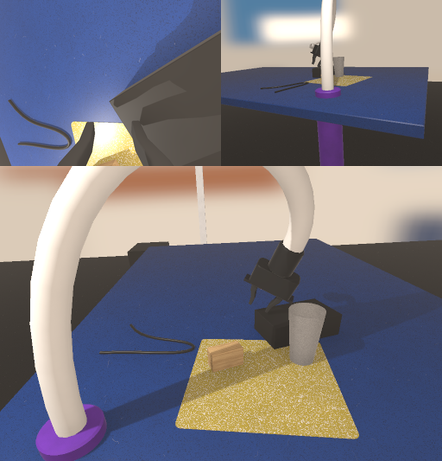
The camera sees the box at x=180, y=106 at a depth of 0.100m.
From where the picture was taken, point x=88, y=48 is about 0.189m away.
From the viewpoint of this photo, point x=23, y=155 is 0.345m away.
The photo places point x=213, y=123 at a depth of 0.092m.
The camera sees point x=144, y=124 at a depth of 0.116m.
